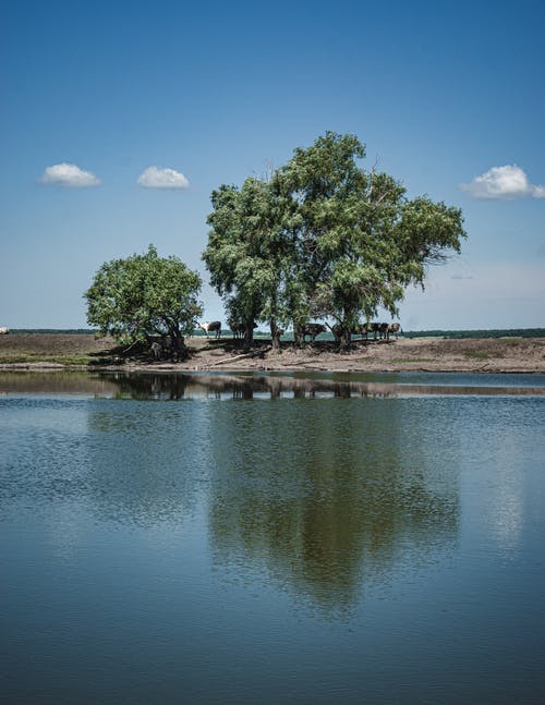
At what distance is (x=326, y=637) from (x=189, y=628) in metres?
2.16

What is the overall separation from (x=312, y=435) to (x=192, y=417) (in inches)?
345

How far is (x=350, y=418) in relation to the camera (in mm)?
41031

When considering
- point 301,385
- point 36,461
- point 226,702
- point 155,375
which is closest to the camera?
point 226,702

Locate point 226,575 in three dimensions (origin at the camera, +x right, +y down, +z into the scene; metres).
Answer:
(-0.87, 4.17, 15.73)

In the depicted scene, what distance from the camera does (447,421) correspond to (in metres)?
40.8

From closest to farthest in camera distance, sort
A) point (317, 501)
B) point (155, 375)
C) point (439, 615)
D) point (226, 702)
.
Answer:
point (226, 702) → point (439, 615) → point (317, 501) → point (155, 375)

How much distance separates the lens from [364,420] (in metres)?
40.6

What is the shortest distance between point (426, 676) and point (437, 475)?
14757 mm

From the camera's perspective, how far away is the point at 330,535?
18.8m

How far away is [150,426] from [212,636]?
2580 cm

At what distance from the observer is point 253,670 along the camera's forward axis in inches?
461

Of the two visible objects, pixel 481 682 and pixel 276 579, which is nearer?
pixel 481 682

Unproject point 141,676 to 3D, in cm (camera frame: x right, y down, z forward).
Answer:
(-179, 442, 1150)

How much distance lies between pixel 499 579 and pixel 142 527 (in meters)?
8.02

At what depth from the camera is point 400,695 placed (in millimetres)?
11008

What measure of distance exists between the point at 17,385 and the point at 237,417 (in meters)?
30.3

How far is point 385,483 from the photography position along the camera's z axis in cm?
2464

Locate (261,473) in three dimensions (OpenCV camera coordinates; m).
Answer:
(-0.36, 3.76, 26.19)

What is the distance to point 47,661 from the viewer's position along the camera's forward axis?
12016mm

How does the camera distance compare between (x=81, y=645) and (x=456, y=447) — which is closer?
(x=81, y=645)

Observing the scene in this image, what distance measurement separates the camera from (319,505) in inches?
858

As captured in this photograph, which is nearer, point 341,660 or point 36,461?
point 341,660
